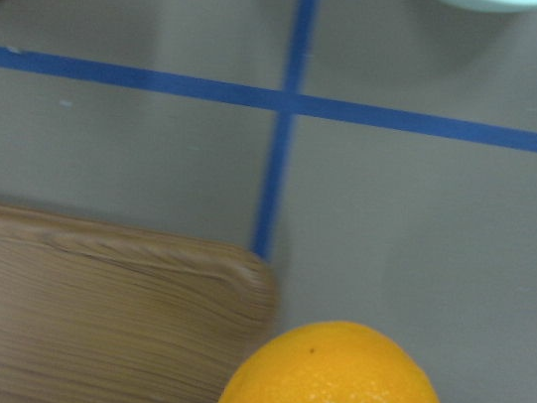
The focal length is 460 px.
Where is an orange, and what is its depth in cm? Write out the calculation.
Pixel: (328, 373)
Opposite edges: (233, 374), (425, 374)
Size in pixels = 425 − 233 = 192 px
Real size ≈ 6.2 cm
Depth = focal length × real size / size in pixels = 460 × 6.2 / 192 = 14.9 cm
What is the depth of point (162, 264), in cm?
22.5
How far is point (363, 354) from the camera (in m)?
0.14
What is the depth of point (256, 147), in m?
0.24
